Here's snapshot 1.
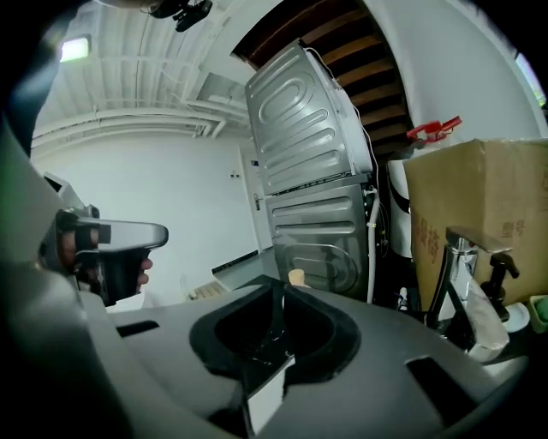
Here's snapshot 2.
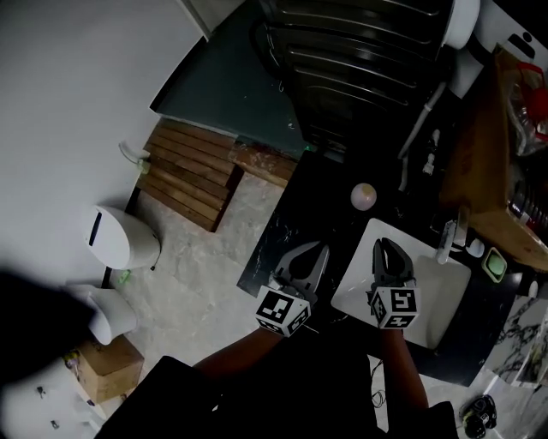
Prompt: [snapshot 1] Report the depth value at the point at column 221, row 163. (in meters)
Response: 2.00m

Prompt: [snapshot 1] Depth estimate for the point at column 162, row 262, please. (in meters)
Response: 1.33m

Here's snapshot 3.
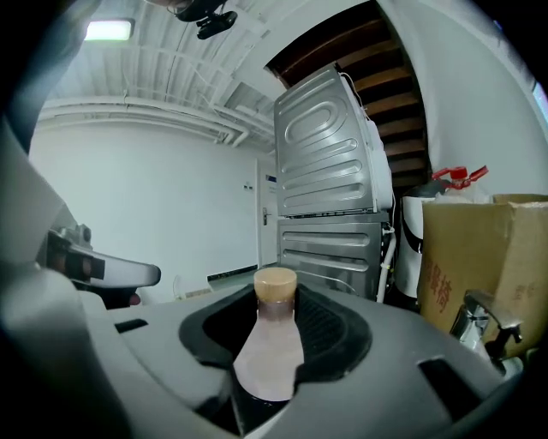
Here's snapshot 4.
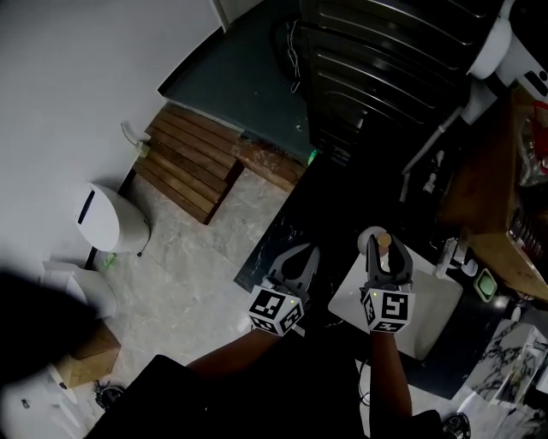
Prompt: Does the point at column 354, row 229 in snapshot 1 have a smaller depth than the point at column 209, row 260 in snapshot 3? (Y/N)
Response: Y

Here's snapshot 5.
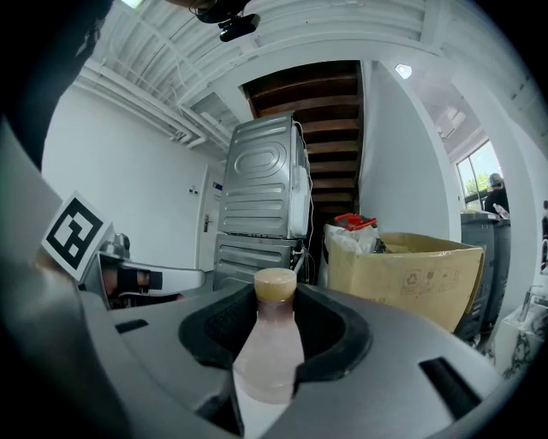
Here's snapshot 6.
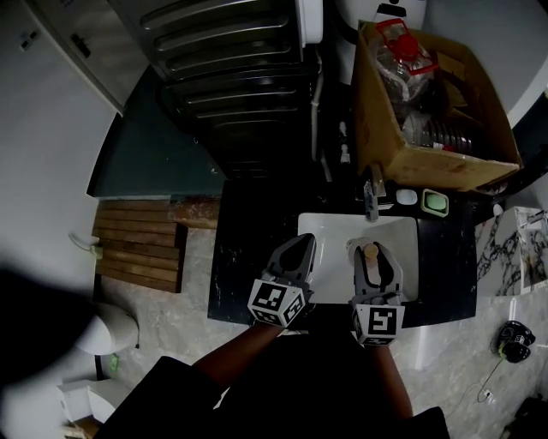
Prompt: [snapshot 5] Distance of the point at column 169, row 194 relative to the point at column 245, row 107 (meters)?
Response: 1.63m

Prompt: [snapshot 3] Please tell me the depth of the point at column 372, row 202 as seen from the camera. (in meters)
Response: 0.38m

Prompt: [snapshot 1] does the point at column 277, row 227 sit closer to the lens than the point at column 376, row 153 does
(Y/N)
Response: Y

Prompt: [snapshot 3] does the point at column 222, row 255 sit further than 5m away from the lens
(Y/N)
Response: N

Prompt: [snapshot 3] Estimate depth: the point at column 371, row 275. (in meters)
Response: 0.38m

